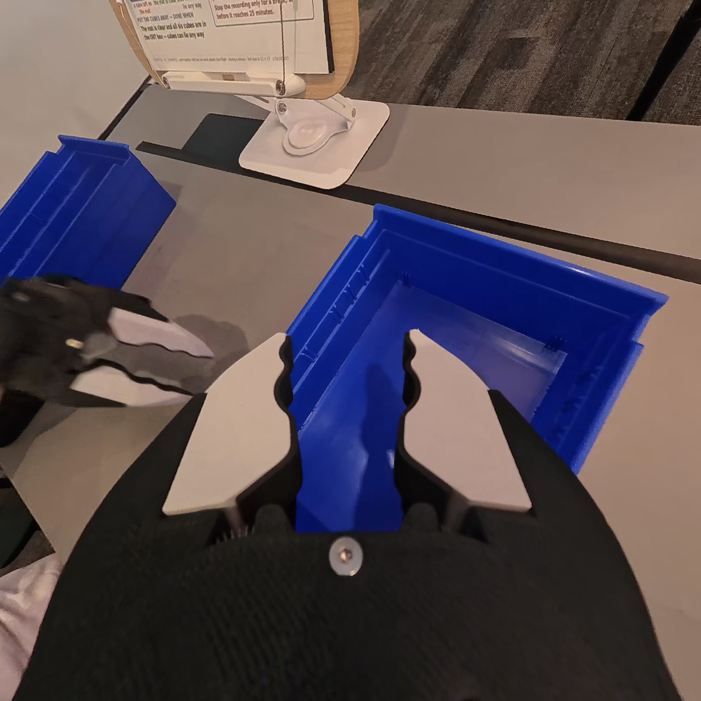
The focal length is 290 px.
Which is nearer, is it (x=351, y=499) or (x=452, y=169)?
(x=351, y=499)

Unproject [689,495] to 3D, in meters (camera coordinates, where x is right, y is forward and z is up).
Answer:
(0.254, 0.220, -0.109)

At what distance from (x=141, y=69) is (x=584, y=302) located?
3522 mm

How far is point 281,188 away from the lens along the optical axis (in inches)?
17.94

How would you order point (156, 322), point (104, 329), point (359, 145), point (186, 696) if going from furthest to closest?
point (359, 145) → point (156, 322) → point (104, 329) → point (186, 696)

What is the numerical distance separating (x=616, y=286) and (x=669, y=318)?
129 millimetres

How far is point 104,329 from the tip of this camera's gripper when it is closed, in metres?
0.219

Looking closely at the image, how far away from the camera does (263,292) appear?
1.315 ft

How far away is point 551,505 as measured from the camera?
62 millimetres

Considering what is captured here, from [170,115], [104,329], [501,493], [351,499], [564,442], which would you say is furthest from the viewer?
[170,115]

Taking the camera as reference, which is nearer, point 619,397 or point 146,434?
point 619,397

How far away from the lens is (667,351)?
0.251 meters

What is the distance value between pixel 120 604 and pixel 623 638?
0.079 meters

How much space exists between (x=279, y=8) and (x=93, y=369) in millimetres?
351

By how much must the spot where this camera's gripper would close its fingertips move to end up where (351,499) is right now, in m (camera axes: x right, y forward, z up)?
(0.002, 0.140, -0.151)

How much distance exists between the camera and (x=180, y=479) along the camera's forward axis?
6.7 cm

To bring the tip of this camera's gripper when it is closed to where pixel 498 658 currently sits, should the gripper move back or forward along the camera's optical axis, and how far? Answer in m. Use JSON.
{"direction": "back", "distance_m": 0.106}

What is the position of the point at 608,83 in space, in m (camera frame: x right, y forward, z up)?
(1.027, 1.172, 1.064)

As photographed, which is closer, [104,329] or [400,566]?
[400,566]

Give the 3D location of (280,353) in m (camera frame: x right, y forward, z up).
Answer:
(-0.027, 0.112, -0.001)

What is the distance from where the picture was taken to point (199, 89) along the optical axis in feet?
1.139

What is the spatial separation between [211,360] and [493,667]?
40.9cm

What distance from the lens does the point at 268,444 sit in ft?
0.246

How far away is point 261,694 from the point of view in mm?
37

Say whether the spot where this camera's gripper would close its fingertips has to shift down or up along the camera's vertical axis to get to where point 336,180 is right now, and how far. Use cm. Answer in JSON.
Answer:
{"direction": "up", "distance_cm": 23.6}

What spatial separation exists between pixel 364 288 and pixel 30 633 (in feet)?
1.843

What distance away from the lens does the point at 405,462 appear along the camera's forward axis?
0.233 ft
